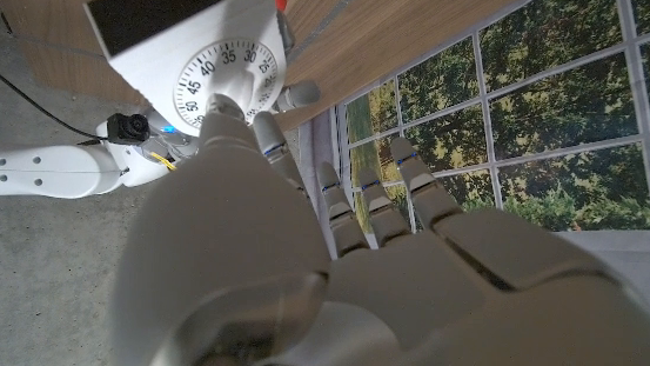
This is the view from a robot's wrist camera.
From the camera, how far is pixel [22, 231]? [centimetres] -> 62.5 centimetres
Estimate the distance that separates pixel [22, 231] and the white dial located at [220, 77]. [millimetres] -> 833 millimetres
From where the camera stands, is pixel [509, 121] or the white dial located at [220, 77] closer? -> The white dial located at [220, 77]
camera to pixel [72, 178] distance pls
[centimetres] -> 35.1 centimetres
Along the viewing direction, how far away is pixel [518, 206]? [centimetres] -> 50.1 centimetres
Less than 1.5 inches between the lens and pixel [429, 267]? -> No
